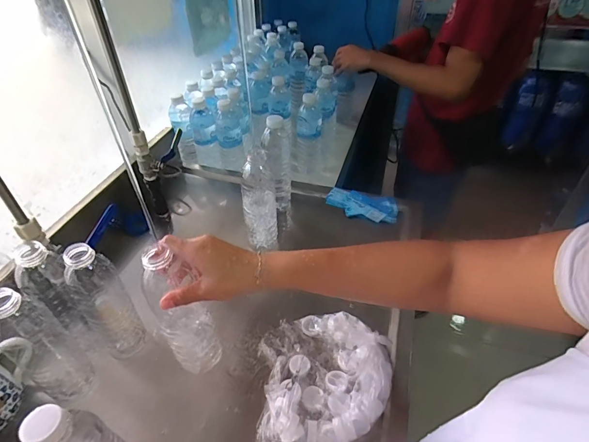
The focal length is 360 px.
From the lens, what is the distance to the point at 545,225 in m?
1.887

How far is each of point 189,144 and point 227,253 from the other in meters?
0.577

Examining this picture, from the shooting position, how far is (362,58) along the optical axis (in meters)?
0.967

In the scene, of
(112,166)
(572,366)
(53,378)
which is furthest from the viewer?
(112,166)

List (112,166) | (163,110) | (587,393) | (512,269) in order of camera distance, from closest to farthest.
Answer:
(587,393) → (512,269) → (112,166) → (163,110)

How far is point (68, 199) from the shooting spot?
0.734 m

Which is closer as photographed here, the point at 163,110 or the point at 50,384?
the point at 50,384

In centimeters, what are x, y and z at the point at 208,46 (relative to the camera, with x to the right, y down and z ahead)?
(-24.3, -48.9, 101.9)

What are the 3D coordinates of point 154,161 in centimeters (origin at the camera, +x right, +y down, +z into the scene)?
(-26.7, -11.4, 69.4)

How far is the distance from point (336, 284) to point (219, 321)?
256mm

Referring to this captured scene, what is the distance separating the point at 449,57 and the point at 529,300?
68.5 centimetres

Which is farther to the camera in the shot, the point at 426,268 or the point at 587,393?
the point at 426,268

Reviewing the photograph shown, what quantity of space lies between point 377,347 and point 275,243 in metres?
0.286

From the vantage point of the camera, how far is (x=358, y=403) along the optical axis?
1.561ft

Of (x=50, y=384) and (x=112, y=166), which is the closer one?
(x=50, y=384)

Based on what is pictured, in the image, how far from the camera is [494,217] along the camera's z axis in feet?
6.336

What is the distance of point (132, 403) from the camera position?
565 mm

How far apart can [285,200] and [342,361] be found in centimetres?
38.3

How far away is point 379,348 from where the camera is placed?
53.1 centimetres

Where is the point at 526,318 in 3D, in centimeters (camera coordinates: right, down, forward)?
(21.4, 9.0, 33.5)

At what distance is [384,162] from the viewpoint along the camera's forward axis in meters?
1.330

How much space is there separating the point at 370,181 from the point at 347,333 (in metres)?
0.912

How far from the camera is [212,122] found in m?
0.884
